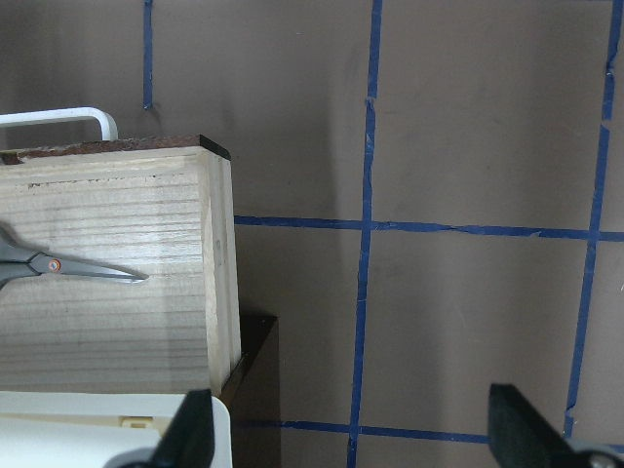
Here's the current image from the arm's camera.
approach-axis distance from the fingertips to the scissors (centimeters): 24.4
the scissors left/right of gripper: left
